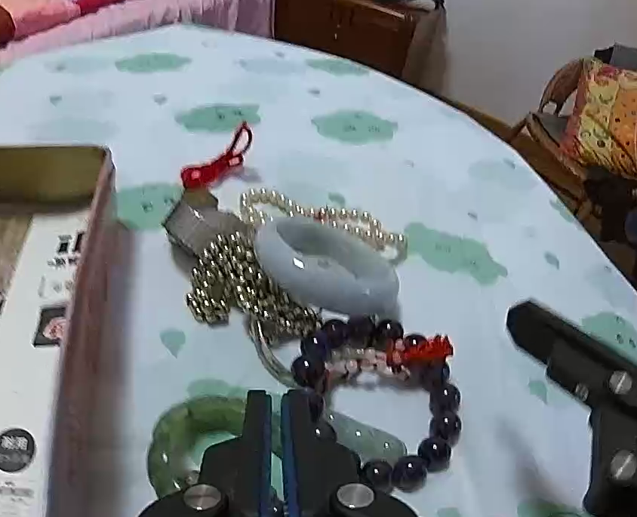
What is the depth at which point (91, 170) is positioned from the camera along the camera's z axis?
225 millimetres

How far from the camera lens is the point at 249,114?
0.351m

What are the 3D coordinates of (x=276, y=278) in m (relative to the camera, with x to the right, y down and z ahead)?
(-0.018, 0.009, 0.198)

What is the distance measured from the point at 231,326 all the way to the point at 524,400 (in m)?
0.143

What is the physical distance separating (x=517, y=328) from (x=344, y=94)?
0.313 meters

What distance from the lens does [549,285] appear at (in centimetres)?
26.9

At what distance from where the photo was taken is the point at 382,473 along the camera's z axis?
0.532 feet

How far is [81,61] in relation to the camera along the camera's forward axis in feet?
1.228

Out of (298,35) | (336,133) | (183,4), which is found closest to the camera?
(336,133)

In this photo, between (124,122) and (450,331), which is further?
(124,122)

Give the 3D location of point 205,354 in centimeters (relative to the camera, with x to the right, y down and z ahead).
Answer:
(-4.9, 4.2, 19.4)

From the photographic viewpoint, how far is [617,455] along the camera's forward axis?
0.291 ft

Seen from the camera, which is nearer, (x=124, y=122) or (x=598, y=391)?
(x=598, y=391)

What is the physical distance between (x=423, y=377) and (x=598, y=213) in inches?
35.31

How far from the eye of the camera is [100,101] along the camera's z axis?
33.1 cm

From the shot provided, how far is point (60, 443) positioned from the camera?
109mm

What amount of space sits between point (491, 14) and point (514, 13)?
9.5 cm
